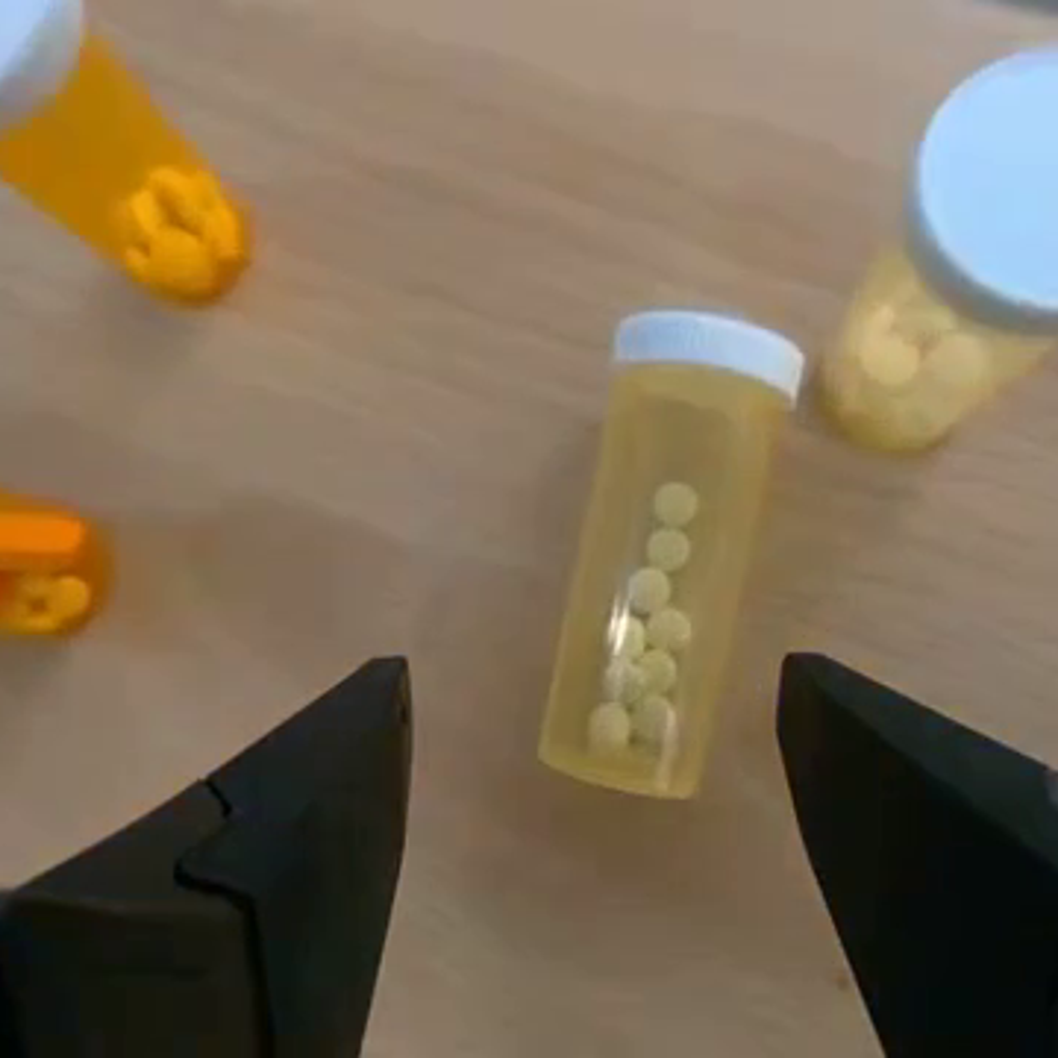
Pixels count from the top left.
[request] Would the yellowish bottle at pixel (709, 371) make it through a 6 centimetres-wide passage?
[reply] yes
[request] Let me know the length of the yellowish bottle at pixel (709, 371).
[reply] around 6.5 centimetres
